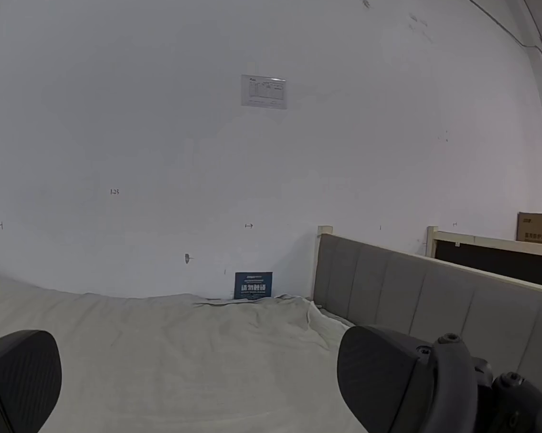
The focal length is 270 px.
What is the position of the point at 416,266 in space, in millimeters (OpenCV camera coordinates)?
(385, 130, 656)

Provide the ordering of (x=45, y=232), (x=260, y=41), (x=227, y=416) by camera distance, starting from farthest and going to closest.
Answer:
1. (x=260, y=41)
2. (x=45, y=232)
3. (x=227, y=416)

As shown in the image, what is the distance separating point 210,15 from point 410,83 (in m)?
1.279

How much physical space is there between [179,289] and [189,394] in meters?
0.696

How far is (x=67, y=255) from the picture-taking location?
0.986 metres

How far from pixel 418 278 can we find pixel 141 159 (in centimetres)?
111.4

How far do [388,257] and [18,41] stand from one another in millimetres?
1980

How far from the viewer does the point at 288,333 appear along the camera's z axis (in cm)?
84.1

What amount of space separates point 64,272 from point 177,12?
1424 millimetres

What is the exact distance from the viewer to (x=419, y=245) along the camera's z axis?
1566mm

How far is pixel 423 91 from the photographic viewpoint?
5.068 feet

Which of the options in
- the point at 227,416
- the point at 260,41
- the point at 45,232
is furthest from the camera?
the point at 260,41

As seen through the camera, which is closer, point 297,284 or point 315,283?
point 315,283

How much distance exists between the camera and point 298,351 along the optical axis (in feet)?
2.391

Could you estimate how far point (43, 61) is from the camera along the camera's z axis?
0.866m

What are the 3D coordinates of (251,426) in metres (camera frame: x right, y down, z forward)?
(-0.011, 0.410, 0.433)

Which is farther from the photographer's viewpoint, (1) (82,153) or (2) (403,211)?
(2) (403,211)

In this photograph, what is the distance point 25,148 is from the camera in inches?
34.78

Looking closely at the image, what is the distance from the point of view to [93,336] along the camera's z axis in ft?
2.094

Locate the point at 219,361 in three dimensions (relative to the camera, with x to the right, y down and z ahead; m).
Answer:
(-0.118, 0.389, 0.653)

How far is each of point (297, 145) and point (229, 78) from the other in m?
0.454

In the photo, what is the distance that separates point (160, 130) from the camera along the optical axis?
3.572 ft
